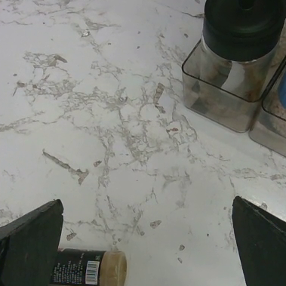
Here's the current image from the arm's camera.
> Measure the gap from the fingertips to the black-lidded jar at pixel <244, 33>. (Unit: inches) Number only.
6.0
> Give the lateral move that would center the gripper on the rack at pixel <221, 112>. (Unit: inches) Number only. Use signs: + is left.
-2.9
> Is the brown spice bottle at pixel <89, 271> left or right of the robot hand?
left
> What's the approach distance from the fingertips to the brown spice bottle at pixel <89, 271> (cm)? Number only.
1.1
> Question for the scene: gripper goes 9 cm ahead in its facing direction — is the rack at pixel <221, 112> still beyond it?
Yes
